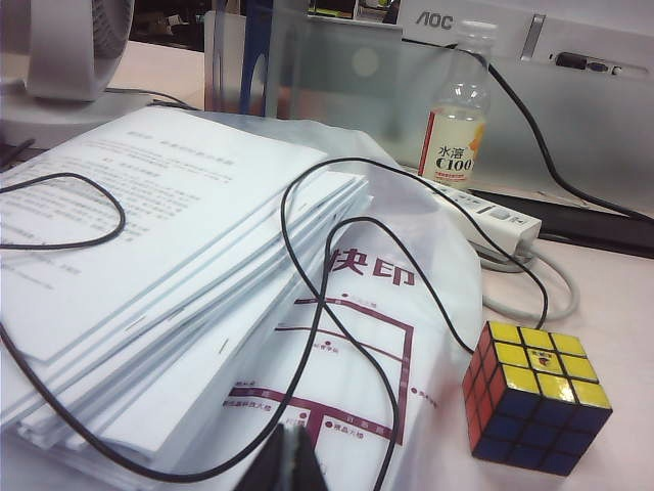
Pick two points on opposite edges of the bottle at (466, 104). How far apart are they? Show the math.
True size ≈ 5.6 cm
Edge pixels: (438, 97), (486, 109)
Apparent size = √((486 - 438)² + (109 - 97)²) = 49 px
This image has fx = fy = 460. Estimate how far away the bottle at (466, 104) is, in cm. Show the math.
Distance from the camera = focal length × true size / apparent size = 460 × 5.6 / 49 = 52.6 cm
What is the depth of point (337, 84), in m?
0.616
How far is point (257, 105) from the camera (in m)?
0.501
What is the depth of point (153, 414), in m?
0.190
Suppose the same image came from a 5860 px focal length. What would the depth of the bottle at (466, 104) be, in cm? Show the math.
Distance from the camera = focal length × true size / apparent size = 5860 × 5.6 / 49 = 669.7 cm
